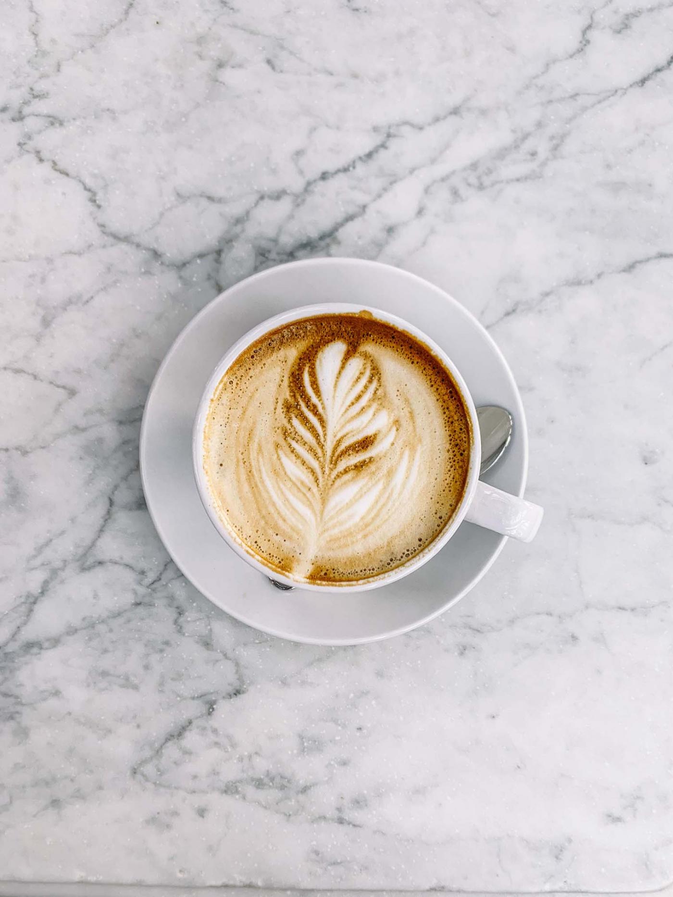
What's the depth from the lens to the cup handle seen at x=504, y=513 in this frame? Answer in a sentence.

The cup handle seen at x=504, y=513 lies at roughly 13.9 in from the camera.

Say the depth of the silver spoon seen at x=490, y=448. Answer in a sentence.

From where the picture was taken, the silver spoon seen at x=490, y=448 is about 15.0 in away.

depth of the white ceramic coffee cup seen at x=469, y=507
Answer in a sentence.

From the lens, the white ceramic coffee cup seen at x=469, y=507 is about 13.9 in away.

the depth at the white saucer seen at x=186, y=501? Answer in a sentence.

Measured from the camera, the white saucer seen at x=186, y=501 is 15.2 in away.

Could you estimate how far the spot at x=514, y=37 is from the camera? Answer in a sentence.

The estimated depth of the spot at x=514, y=37 from the camera is 15.8 in.

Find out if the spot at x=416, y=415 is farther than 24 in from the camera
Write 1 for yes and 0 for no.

0

